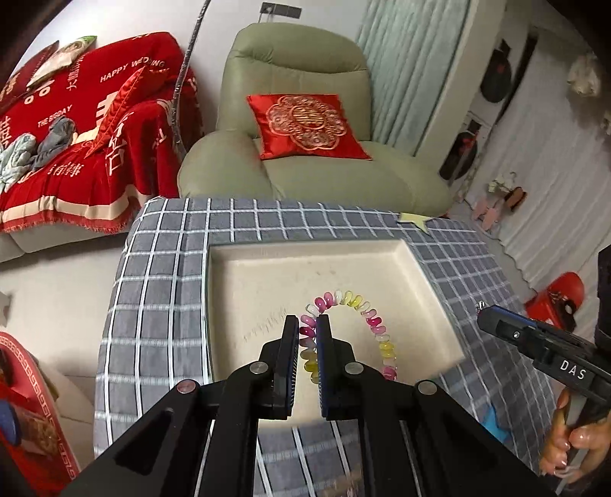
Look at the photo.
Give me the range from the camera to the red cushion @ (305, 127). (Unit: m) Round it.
0.75 m

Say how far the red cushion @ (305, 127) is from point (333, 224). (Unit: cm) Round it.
55 cm

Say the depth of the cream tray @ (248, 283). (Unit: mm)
277 mm

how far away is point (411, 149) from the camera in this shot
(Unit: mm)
1054 mm

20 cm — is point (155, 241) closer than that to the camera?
nope

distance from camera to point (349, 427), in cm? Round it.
19 cm

